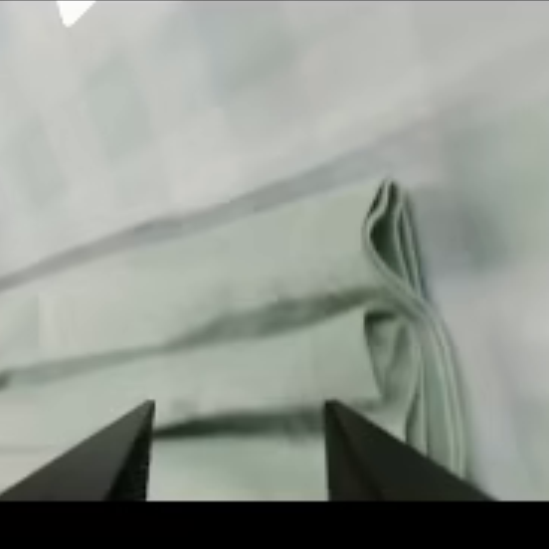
Prompt: Guess how far the spot at x=114, y=460 is from the lens.
Response: roughly 14.7 centimeters

Prompt: If you stretched a string from the spot at x=91, y=264 straight to the spot at x=114, y=460, how long would it be?
Response: roughly 19.4 centimeters

Prompt: Which sits in front relative to the camera, the spot at x=281, y=70 or the spot at x=523, y=171?
Response: the spot at x=523, y=171

Prompt: So is the spot at x=431, y=374 further from the camera than 10 centimeters, would you say? Return a boolean.
Response: true

Prompt: Find the depth of the spot at x=91, y=264.
Response: roughly 32.8 centimeters

Prompt: What's the camera depth reading for the spot at x=463, y=240?
Response: roughly 19.8 centimeters

Prompt: Depth to the spot at x=517, y=138, please.
Response: roughly 18.1 centimeters

